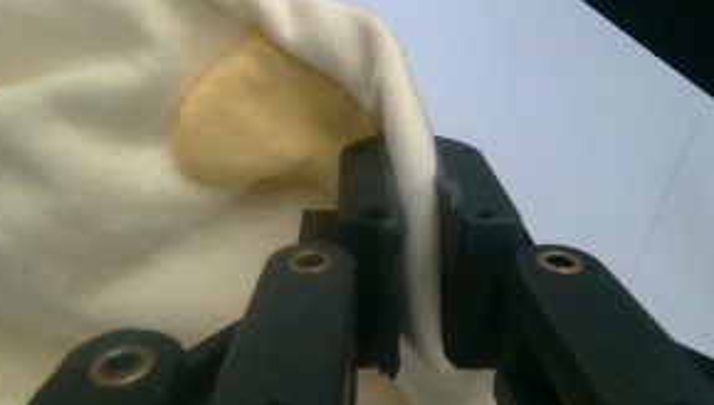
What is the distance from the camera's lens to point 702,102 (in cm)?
41.3

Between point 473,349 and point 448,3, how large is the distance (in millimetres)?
318

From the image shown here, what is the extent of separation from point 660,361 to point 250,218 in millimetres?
110

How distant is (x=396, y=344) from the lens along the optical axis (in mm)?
96

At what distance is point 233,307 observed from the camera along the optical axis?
0.144m

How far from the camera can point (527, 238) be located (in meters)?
0.089

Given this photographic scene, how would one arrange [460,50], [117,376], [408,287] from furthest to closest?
[460,50], [408,287], [117,376]

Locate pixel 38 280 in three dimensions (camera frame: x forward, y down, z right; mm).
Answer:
(128, 19, -76)

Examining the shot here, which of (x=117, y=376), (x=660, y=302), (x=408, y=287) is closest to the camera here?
(x=117, y=376)

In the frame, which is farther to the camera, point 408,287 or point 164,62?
point 164,62

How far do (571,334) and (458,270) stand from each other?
0.091ft

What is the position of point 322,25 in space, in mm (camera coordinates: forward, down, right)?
(114, -37, -7)

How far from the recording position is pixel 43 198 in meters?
0.124

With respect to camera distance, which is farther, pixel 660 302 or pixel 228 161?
pixel 660 302

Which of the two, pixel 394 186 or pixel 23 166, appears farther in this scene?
pixel 23 166

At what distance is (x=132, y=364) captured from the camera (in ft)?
0.211

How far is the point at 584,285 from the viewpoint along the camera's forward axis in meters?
0.074

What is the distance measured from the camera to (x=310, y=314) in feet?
0.225

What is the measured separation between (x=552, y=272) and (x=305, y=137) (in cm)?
7.3

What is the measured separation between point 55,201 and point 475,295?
9.7 cm

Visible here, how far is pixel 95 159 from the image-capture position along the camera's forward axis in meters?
0.127

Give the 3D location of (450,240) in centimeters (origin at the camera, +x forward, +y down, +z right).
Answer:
(9.2, 0.7, 1.6)

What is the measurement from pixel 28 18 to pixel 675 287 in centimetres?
28.8
